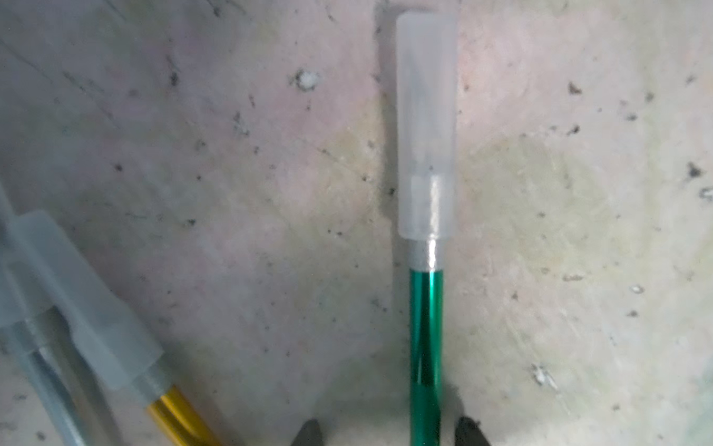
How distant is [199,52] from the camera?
0.077 m

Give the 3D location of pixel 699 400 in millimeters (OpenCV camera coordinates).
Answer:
(89, 43, 84)

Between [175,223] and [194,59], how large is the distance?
0.111 feet

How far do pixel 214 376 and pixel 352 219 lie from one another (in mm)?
52

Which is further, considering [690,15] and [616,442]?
[616,442]

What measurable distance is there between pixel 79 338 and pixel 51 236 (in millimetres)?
23

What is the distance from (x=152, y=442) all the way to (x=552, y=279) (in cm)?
10.9

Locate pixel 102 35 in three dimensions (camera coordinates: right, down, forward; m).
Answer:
(-0.051, -0.036, 0.078)

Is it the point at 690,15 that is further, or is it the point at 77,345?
the point at 77,345

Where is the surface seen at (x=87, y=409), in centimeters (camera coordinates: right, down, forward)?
(-6.8, 4.5, 9.7)

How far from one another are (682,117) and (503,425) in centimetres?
8.0

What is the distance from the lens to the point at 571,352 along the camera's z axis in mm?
84

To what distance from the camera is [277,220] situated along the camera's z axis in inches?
3.28

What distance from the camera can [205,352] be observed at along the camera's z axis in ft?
0.301

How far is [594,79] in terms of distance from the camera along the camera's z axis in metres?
0.071

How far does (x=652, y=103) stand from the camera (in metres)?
0.071

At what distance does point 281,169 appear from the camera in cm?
8.1

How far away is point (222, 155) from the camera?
0.081m

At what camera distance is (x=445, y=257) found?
3.20 inches

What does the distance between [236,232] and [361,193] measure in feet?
0.099
